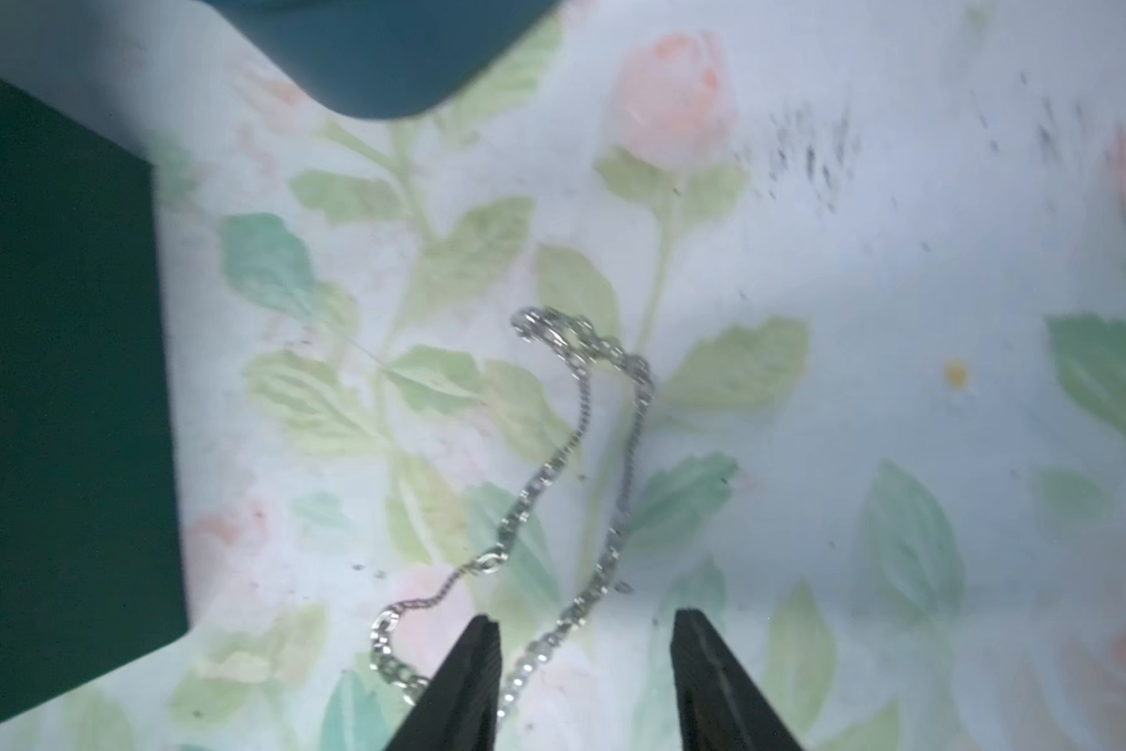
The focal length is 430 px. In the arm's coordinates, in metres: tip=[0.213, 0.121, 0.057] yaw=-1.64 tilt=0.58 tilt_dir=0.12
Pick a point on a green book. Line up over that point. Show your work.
Green book: at (68, 552)
Spot straight below the gripper: (595, 565)
Offset right in the image ≈ -0.152 m
Offset up in the image ≈ 0.008 m
Image right, in the arm's axes = (cos(yaw), sin(yaw)) = (cos(-1.64), sin(-1.64)) = (-0.069, -0.998)
Image up, in the arm's axes = (-sin(yaw), cos(yaw)) = (0.998, -0.069)
Move = offset right × image right + offset up × image up = -0.152 × (-0.069, -0.998) + 0.008 × (0.998, -0.069) = (0.018, 0.151) m
Target = tip + move = (0.213, 0.121) + (0.018, 0.151) = (0.231, 0.272) m
Length of the move = √(0.018² + 0.151²) = 0.152 m
Lined up before moving (within 0.02 m)? 0.152 ≥ 0.02, so no
